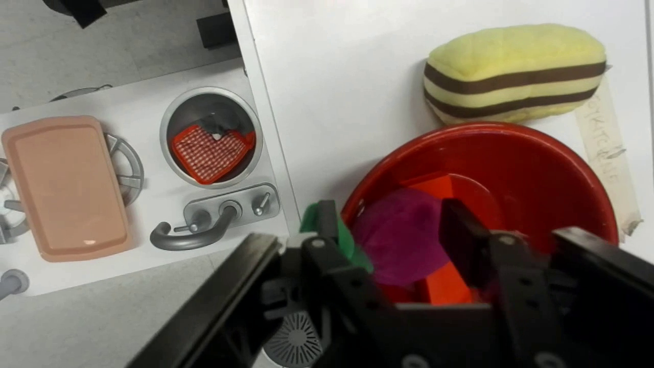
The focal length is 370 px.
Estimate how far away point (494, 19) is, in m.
0.224
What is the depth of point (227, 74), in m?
0.588
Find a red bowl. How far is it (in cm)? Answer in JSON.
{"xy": [557, 168], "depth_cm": 19.1}
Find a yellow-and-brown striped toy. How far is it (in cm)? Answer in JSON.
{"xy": [516, 71], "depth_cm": 18.3}
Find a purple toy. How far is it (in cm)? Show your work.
Location: (398, 234)
Edges: (384, 196), (428, 275)
Size in the image = sqrt((428 - 384)^2 + (275 - 196)^2) = 90 px
Real size ≈ 4.8 cm
Distance from the camera = focal length * real size / size in the image = 370 * 4.8 / 90 = 19.7 cm
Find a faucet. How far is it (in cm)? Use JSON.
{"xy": [194, 237], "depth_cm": 47.4}
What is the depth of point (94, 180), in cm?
58.3
